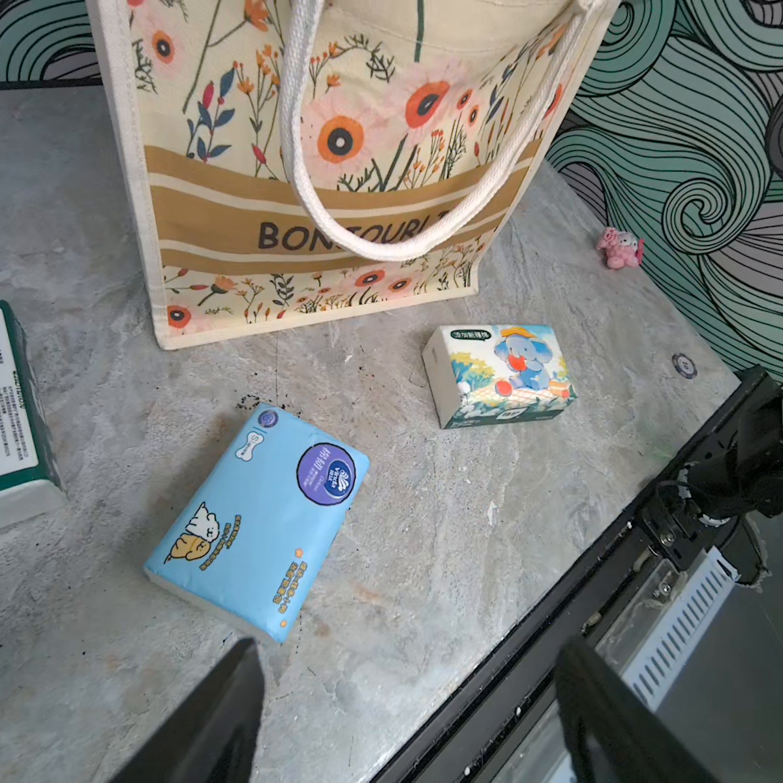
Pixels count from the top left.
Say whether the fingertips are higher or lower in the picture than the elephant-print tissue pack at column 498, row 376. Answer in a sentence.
The fingertips are lower in the picture.
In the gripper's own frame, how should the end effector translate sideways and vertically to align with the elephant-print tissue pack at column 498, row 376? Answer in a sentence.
Go 8.7cm to the right and 8.8cm down.
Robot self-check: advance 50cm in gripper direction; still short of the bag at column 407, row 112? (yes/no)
no
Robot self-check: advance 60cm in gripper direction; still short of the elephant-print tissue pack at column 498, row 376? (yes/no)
no
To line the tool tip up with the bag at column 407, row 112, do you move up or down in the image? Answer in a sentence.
Nudge it up.
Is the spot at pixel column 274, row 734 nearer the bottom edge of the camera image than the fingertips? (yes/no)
Yes.
